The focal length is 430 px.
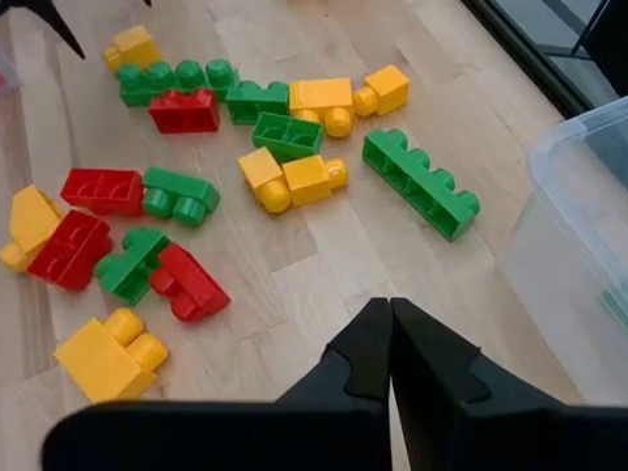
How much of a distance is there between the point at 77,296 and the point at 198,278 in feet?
0.393

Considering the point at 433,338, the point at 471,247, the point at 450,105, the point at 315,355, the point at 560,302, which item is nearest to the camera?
the point at 433,338

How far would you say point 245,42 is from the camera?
52.2cm

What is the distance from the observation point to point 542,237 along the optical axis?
10.92 inches

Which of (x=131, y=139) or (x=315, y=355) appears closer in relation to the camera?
(x=315, y=355)

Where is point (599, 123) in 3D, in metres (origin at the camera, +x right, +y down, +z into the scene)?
(0.177, -0.069, 0.245)

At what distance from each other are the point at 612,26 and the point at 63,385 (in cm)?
183.9

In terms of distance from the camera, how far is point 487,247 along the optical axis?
0.373 metres

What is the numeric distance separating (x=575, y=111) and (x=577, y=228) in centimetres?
26.4

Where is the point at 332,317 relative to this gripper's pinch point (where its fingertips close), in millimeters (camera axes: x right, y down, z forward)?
(-3, 50, 251)

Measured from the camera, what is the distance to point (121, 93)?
0.475 meters

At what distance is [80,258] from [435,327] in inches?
14.23

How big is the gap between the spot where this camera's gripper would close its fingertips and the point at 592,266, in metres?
0.170

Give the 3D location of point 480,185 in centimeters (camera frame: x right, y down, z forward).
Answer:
(16.5, -5.0, 40.3)

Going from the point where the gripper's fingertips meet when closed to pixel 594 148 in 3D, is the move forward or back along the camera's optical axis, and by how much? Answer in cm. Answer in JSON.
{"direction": "forward", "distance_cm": 16.3}

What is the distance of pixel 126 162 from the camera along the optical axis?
0.452 metres

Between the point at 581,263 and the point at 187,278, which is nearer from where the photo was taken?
the point at 581,263

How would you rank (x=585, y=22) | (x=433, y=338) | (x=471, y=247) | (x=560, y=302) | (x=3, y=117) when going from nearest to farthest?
(x=433, y=338) → (x=560, y=302) → (x=471, y=247) → (x=3, y=117) → (x=585, y=22)

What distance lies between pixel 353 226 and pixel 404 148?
0.305ft

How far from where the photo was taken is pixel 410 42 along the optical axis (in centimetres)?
49.9

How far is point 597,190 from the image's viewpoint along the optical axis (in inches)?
15.31

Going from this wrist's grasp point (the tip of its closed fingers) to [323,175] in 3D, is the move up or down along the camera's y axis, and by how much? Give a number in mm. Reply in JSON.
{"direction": "up", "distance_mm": 73}

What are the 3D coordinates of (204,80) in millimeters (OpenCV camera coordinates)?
(-115, -165, 460)

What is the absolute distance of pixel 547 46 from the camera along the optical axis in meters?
1.619

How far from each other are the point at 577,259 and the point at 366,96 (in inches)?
10.38

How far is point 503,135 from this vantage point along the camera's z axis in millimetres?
427

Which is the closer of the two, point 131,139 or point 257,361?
point 257,361
